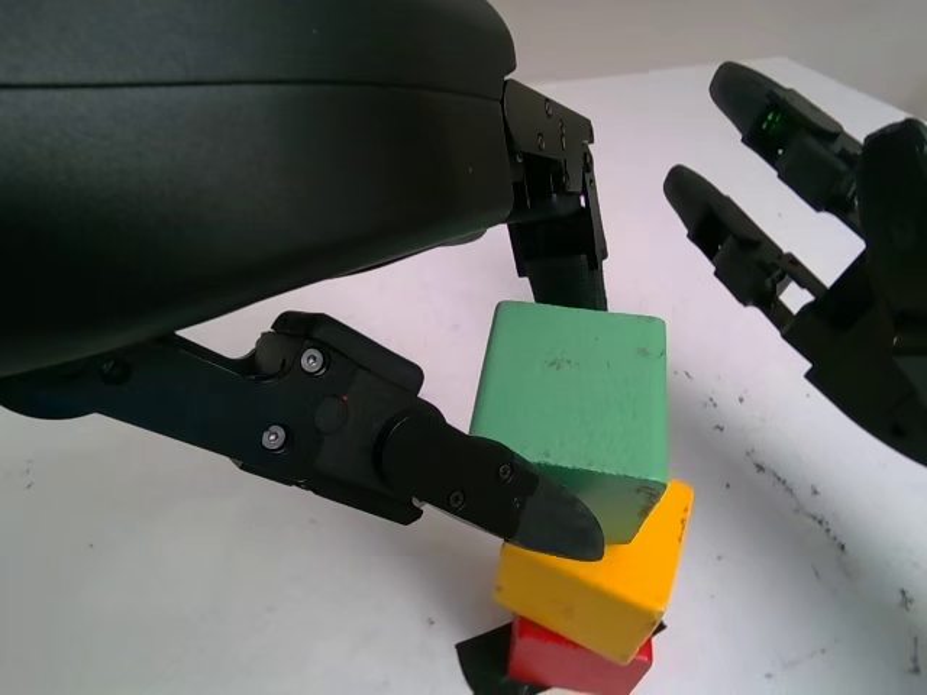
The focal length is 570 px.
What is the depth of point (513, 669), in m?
0.21
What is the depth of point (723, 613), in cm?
23.7
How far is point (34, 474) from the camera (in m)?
0.26
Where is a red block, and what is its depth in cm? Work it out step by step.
Position in the image: (545, 658)
Opposite edges: (511, 648), (647, 672)
Size in the image = sqrt((647 - 511)^2 + (672 - 648)^2) = 138 px
Physical size: about 4.6 cm
Distance from the camera = focal length * physical size / size in the image = 570 * 4.6 / 138 = 19.0 cm
